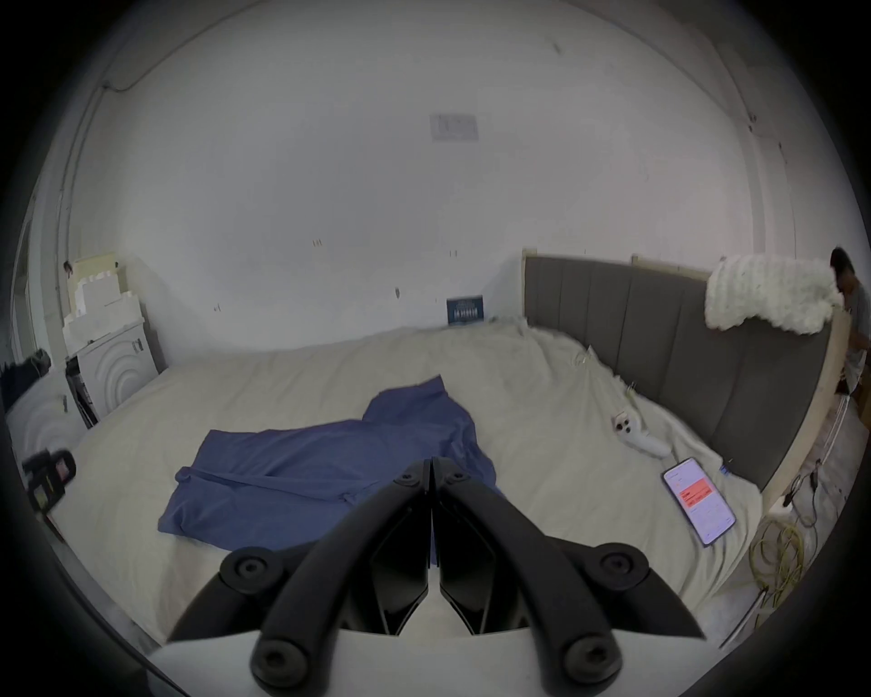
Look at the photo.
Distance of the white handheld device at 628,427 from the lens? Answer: About 14.8 inches
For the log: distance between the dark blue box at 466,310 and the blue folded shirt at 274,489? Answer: About 41.6 inches
